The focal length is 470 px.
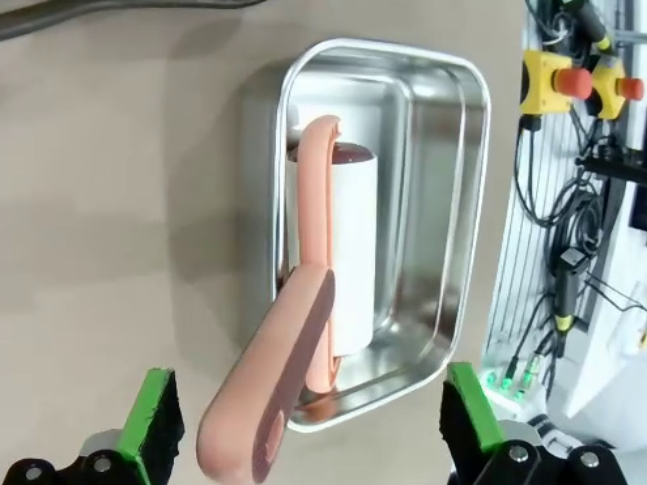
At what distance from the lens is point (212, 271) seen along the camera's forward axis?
0.236m

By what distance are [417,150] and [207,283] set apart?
0.143 m

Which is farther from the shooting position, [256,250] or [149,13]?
[256,250]

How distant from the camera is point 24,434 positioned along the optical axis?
0.645ft

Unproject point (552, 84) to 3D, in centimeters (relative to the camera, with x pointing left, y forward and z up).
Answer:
(-28.1, 51.4, 19.3)

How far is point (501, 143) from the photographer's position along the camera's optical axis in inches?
13.41

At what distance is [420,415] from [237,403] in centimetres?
30.6

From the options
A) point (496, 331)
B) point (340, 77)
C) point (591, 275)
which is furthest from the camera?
point (591, 275)

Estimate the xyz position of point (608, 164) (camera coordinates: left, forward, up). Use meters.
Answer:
(-0.413, 0.596, 0.113)

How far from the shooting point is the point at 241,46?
0.210 m

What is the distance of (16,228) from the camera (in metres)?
0.174

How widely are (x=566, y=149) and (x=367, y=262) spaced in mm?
598

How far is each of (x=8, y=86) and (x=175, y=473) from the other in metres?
0.233

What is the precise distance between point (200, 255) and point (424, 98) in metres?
0.151

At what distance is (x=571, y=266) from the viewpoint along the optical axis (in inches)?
27.19

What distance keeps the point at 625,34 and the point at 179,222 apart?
85.3 centimetres

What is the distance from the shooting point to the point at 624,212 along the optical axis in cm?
79.5

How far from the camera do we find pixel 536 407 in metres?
0.642

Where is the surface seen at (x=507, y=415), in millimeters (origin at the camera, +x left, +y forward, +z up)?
(-269, 624, -249)

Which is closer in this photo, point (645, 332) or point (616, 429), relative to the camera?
point (645, 332)

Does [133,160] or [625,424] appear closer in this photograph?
[133,160]

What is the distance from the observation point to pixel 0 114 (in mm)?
158

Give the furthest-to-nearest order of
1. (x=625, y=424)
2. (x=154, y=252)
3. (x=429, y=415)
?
(x=625, y=424) → (x=429, y=415) → (x=154, y=252)
